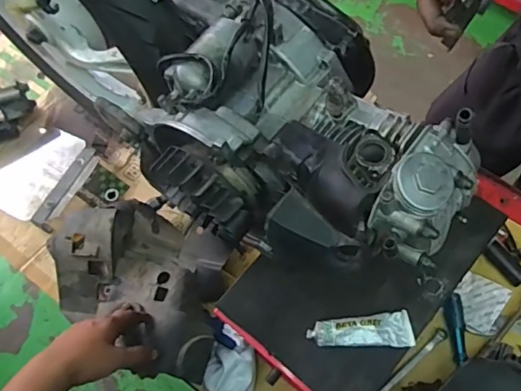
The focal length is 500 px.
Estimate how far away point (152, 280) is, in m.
0.714
